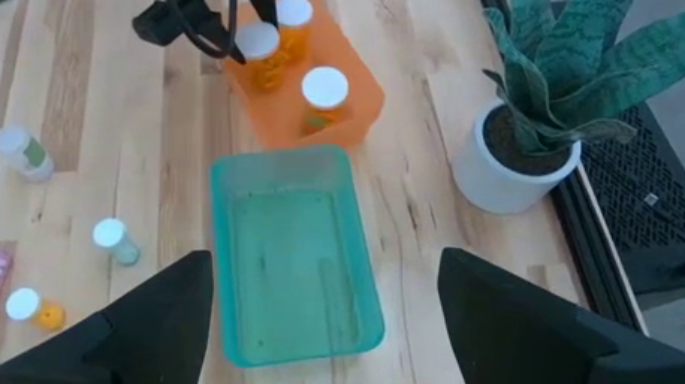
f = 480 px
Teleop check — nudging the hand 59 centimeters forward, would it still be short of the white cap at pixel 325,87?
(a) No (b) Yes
a
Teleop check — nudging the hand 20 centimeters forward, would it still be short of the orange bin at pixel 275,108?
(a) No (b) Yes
b
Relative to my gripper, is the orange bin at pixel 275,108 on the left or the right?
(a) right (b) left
b
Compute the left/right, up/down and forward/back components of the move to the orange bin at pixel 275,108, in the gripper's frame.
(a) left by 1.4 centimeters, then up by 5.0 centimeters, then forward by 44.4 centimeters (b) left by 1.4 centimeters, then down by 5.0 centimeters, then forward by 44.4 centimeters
b
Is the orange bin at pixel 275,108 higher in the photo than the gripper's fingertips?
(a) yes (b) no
a
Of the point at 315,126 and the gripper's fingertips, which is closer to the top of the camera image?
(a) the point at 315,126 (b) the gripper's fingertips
a
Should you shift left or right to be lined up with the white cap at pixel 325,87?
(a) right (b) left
a
